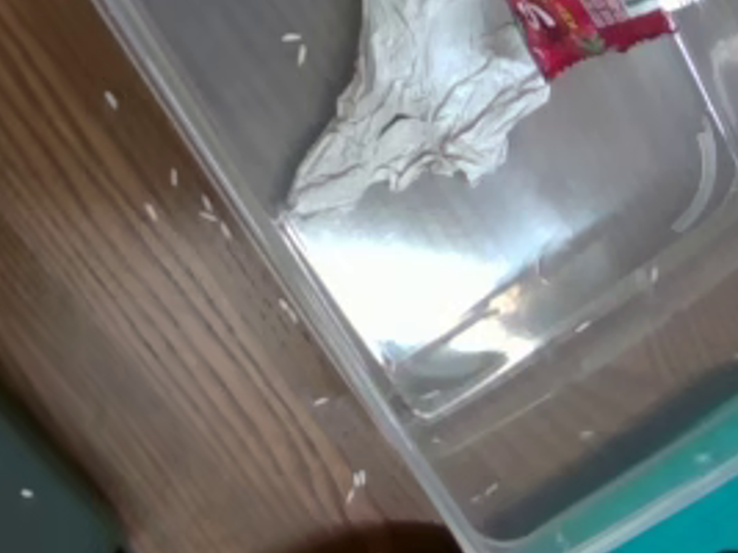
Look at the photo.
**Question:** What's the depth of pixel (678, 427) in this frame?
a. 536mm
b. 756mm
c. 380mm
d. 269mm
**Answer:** c.

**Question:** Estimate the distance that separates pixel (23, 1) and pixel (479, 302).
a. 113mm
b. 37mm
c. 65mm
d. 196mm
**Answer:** d.

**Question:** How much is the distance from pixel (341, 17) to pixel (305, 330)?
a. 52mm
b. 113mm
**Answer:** b.

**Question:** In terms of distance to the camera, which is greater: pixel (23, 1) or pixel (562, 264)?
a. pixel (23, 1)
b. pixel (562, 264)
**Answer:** b.

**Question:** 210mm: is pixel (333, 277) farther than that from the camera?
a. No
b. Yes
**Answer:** b.

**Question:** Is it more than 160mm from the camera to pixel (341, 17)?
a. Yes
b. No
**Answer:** a.

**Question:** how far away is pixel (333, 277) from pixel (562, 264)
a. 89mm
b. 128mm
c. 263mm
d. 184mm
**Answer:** a.

